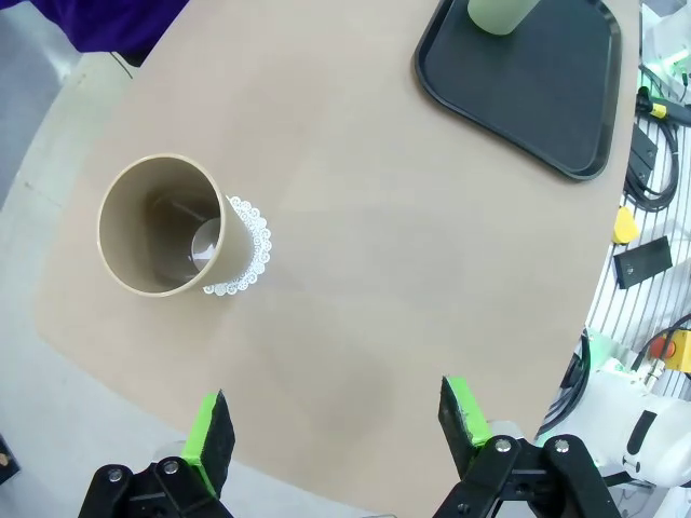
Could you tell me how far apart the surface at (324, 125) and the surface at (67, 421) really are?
146.1cm
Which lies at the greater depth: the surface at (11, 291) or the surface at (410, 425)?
the surface at (11, 291)
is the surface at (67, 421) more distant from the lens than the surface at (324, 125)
yes
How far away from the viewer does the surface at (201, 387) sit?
35.5cm
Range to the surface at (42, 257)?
117.6cm
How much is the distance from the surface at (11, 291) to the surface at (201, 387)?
140.8cm
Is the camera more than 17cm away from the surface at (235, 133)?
yes
